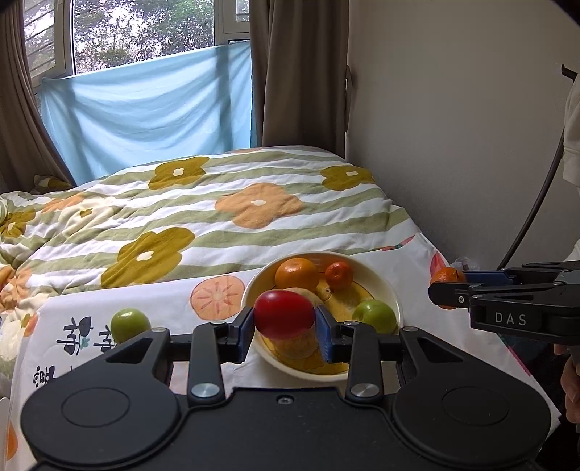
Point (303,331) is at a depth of 14.5 cm.
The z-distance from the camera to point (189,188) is 101.0 cm.
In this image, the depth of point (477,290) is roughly 14.2 cm.
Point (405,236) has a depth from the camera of 74.1 cm.
